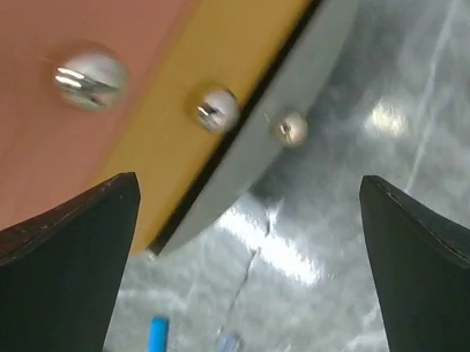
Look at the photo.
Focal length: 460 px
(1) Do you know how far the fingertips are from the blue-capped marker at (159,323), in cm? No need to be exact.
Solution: 28 cm.
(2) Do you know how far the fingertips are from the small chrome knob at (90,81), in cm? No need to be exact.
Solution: 6 cm.
